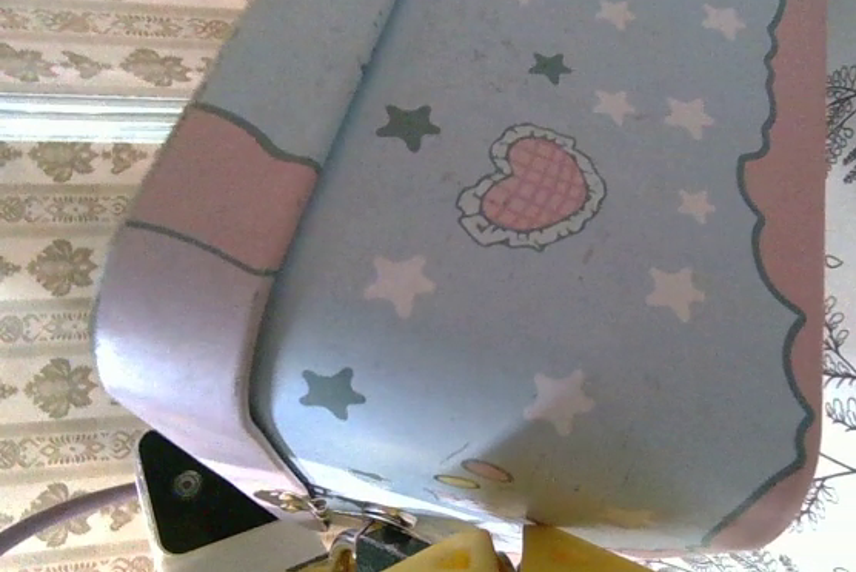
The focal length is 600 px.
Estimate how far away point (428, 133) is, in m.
0.068
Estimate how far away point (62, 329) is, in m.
0.686
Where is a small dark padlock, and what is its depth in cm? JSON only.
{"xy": [357, 548], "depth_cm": 13.0}
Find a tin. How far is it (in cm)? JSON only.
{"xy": [538, 242], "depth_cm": 6.6}
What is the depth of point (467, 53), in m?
0.072
